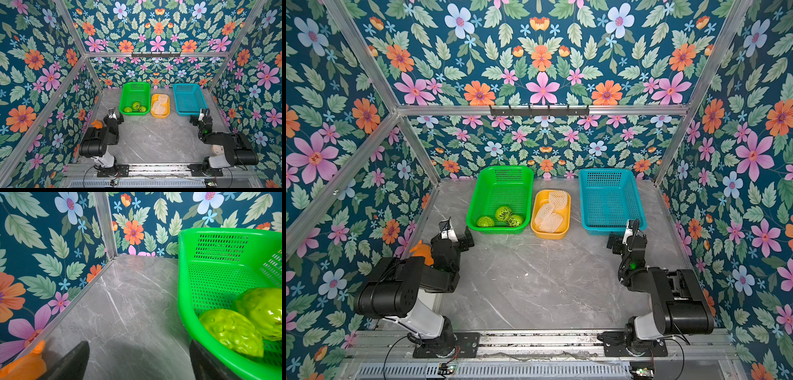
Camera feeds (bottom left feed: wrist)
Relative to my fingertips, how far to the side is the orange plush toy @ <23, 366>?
left by 0.143m
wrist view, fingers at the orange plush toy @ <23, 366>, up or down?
down
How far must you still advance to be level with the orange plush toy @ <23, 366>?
about 0.010m
